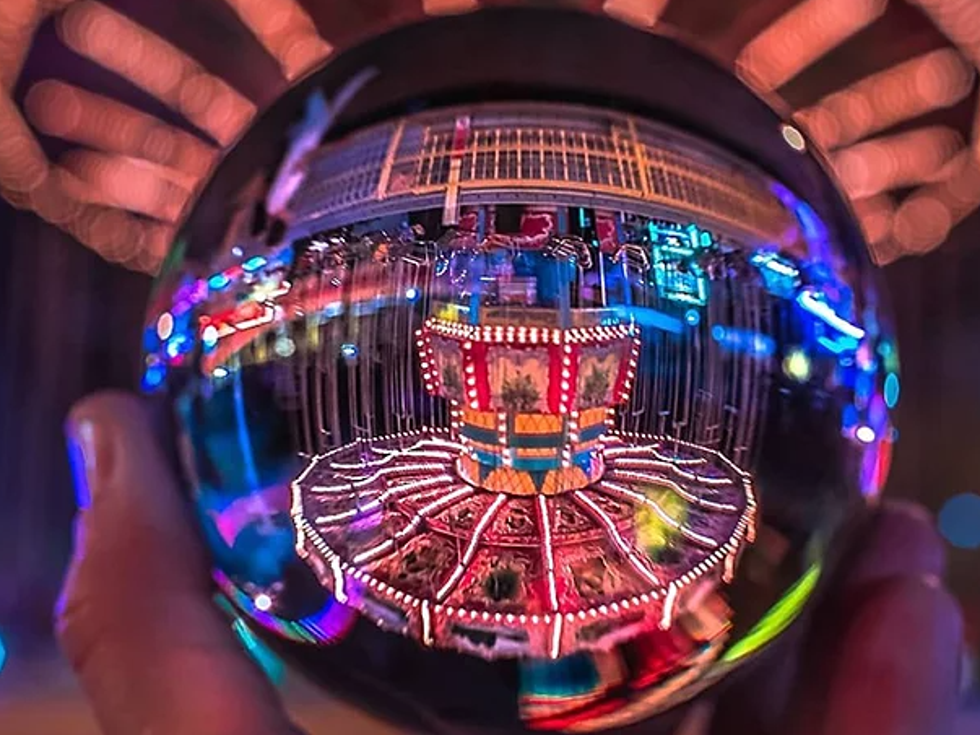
Let me know the depth of pixel (205, 691).
(A) 13.2 centimeters
(B) 18.9 centimeters
(C) 9.2 centimeters
-> (B)
Let me know the depth of the crystal sphere.
(A) 31.7 centimeters
(B) 15.3 centimeters
-> (B)
Let me know the depth of pixel (610, 51).
(A) 17.3 centimeters
(B) 10.5 centimeters
(C) 3.8 centimeters
(D) 6.3 centimeters
-> (A)
